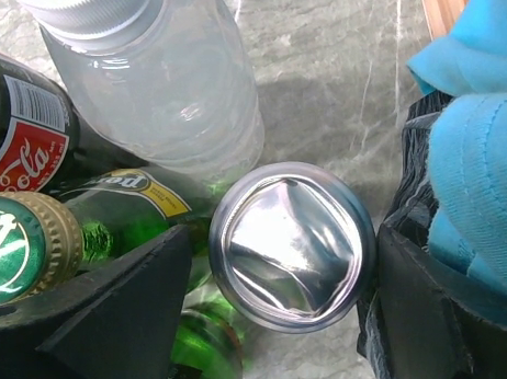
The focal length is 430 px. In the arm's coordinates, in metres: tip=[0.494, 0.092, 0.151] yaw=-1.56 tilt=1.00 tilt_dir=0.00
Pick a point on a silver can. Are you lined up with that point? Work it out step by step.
Silver can: pixel (292, 238)
Where the gripper would land, going straight down: (281, 237)
Offset right in the picture ≈ 0.004 m
Offset up in the picture ≈ 0.000 m
Picture right, in the arm's axes = (cos(yaw), sin(yaw)) = (cos(-1.56), sin(-1.56)) = (0.011, -1.000)
Picture up, in the arm's axes = (-sin(yaw), cos(yaw)) = (1.000, 0.011)
Move = offset right × picture right + offset up × picture up = 0.004 × (0.011, -1.000) + 0.000 × (1.000, 0.011) = (0.000, -0.004) m
Goal = tip + move = (0.494, 0.092) + (0.000, -0.004) = (0.494, 0.088) m
Distance to move = √(0.000² + (-0.004)²) = 0.004 m
Lined up (within 0.02 m)? 0.004 < 0.02, so yes
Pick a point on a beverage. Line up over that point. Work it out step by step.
Beverage: pixel (11, 131)
Where the gripper would land, going straight down: (281, 237)
Offset right in the picture ≈ -0.091 m
Offset up in the picture ≈ 0.036 m
Picture right, in the arm's axes = (cos(yaw), sin(yaw)) = (cos(-1.56), sin(-1.56)) = (0.011, -1.000)
Picture up, in the arm's axes = (-sin(yaw), cos(yaw)) = (1.000, 0.011)
Move = offset right × picture right + offset up × picture up = -0.091 × (0.011, -1.000) + 0.036 × (1.000, 0.011) = (0.035, 0.091) m
Goal = tip + move = (0.494, 0.092) + (0.035, 0.091) = (0.529, 0.183) m
Distance to move = √(0.035² + 0.091²) = 0.097 m
Already lined up (within 0.02 m)? 0.097 ≥ 0.02, so no
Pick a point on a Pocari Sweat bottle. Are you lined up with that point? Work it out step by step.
Pocari Sweat bottle: pixel (143, 41)
Where the gripper would land, going straight down: (281, 237)
Offset right in the picture ≈ -0.031 m
Offset up in the picture ≈ 0.048 m
Picture right, in the arm's axes = (cos(yaw), sin(yaw)) = (cos(-1.56), sin(-1.56)) = (0.011, -1.000)
Picture up, in the arm's axes = (-sin(yaw), cos(yaw)) = (1.000, 0.011)
Move = offset right × picture right + offset up × picture up = -0.031 × (0.011, -1.000) + 0.048 × (1.000, 0.011) = (0.048, 0.032) m
Goal = tip + move = (0.494, 0.092) + (0.048, 0.032) = (0.542, 0.124) m
Distance to move = √(0.048² + 0.032²) = 0.058 m
Lined up (within 0.02 m)? 0.058 ≥ 0.02, so no
